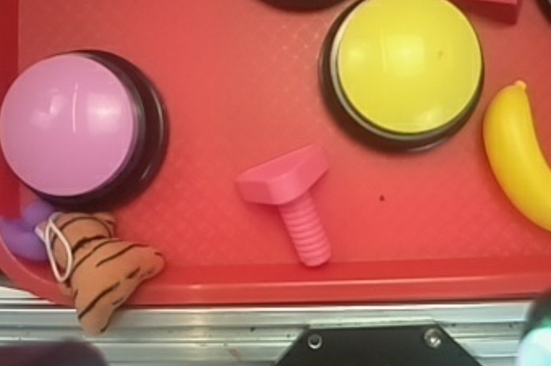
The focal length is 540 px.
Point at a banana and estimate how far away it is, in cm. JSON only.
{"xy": [537, 161], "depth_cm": 27.9}
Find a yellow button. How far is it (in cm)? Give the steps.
Location: (405, 67)
Edges: (321, 68), (482, 68)
Span in pixels = 482 − 321 = 161 px
Real span ≈ 7.9 cm
Distance = focal length × real span ÷ span in pixels = 540 × 7.9 ÷ 161 = 26.5 cm
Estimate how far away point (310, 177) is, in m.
0.277
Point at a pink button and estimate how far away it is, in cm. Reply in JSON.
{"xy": [73, 125], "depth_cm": 25.5}
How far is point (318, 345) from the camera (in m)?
0.277
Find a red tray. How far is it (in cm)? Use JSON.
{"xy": [192, 246], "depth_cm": 29.1}
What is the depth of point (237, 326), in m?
0.289
